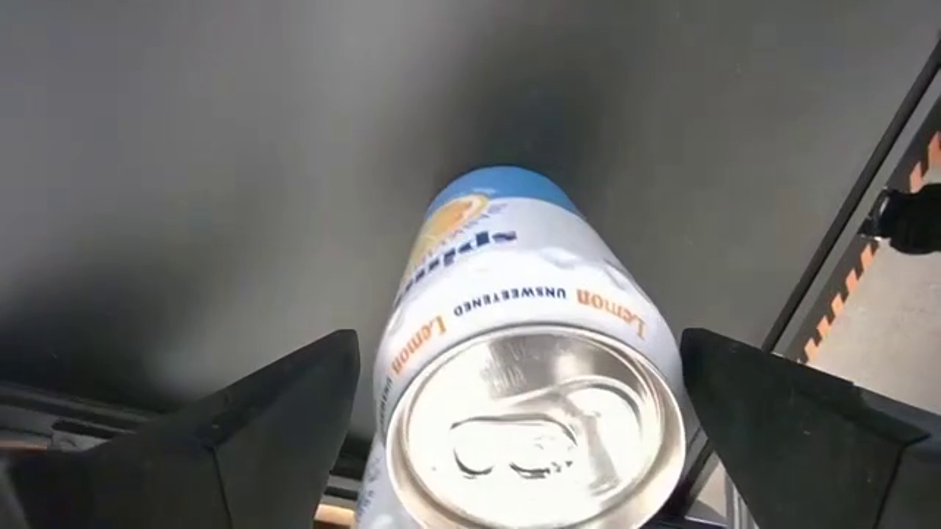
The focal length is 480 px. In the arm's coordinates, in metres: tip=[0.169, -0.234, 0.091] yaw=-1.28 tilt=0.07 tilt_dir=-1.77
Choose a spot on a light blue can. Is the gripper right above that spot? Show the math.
Light blue can: at (506, 366)
Where the gripper would land: (518, 352)
Offset right in the image: about -0.005 m
Offset up in the image: about 0.010 m (measured parallel to the ground, though from here the point appears below the landing spot)
Image right, in the arm's axes = (cos(yaw), sin(yaw)) = (cos(-1.28), sin(-1.28)) = (0.287, -0.958)
Image up, in the arm's axes = (-sin(yaw), cos(yaw)) = (0.958, 0.287)
Move = offset right * image right + offset up * image up = -0.005 * (0.287, -0.958) + 0.010 * (0.958, 0.287) = (0.008, 0.008) m
New position = tip + move = (0.169, -0.234) + (0.008, 0.008) = (0.177, -0.226) m
Length of the move = sqrt(0.008^2 + 0.008^2) = 0.011 m
Lined up (within 0.02 m)? 0.011 < 0.02, so yes
